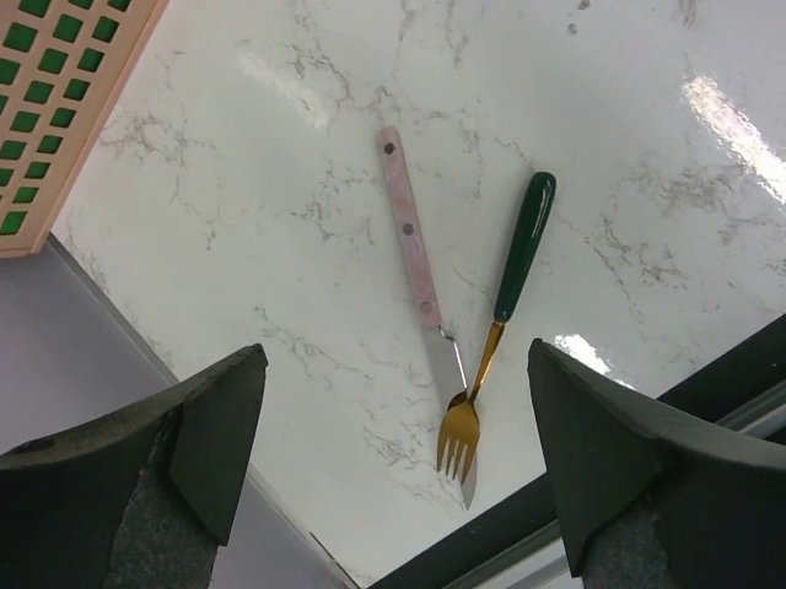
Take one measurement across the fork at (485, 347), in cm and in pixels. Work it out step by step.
Real span ≈ 19.1 cm
Endpoints: (447, 474), (540, 171)
Span in pixels = √((540 - 447)² + (474 - 171)²) = 317 px
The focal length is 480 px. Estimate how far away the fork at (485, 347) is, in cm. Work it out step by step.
Depth = focal length · real span / span in pixels = 480 · 19.1 / 317 = 28.9 cm
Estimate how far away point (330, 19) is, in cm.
27.0
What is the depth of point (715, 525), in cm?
6.1
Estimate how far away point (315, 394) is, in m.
0.32
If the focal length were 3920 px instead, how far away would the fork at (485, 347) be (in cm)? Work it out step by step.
Depth = focal length · real span / span in pixels = 3920 · 19.1 / 317 = 236.2 cm
